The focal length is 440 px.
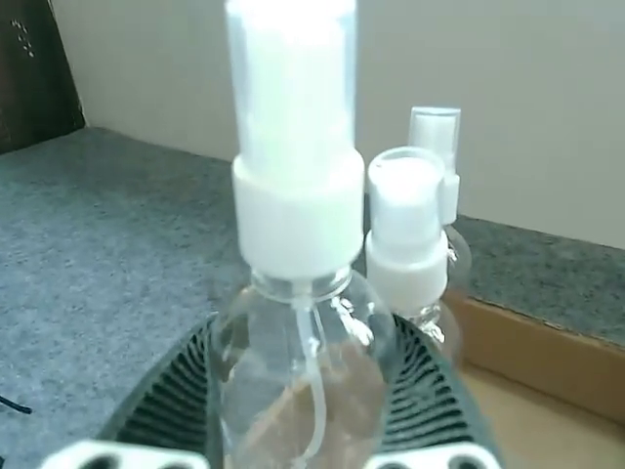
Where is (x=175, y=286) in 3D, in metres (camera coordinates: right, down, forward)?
(-0.103, 0.036, 0.306)

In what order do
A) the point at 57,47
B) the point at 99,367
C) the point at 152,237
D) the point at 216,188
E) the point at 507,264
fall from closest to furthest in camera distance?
1. the point at 99,367
2. the point at 507,264
3. the point at 152,237
4. the point at 216,188
5. the point at 57,47

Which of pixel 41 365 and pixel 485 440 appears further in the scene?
pixel 41 365

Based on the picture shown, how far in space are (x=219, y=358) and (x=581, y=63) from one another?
0.31m

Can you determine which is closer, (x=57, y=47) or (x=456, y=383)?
(x=456, y=383)

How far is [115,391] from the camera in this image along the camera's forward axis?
23.0 cm

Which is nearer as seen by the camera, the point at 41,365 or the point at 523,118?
the point at 41,365

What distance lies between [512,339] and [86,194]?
1.322ft

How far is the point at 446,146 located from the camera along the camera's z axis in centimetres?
15.5

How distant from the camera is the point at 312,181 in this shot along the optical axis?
79mm

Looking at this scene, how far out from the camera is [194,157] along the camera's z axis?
0.52 metres

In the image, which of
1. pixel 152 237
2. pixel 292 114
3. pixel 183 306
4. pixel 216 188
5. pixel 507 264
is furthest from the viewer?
pixel 216 188

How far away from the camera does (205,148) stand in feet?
1.71

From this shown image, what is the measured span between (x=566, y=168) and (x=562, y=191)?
0.059 feet

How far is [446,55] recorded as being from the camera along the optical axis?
1.110ft

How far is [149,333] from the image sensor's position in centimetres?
26.6

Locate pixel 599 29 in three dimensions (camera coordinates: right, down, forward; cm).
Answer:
(17.7, -13.2, 28.2)

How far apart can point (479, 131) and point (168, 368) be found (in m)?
0.32

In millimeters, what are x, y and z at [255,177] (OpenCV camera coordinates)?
(-13, -11, 81)

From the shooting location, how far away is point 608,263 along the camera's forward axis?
316 millimetres

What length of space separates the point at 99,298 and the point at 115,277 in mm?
22

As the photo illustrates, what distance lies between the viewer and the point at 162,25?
47.1 cm

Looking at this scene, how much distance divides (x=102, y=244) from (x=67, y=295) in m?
0.07
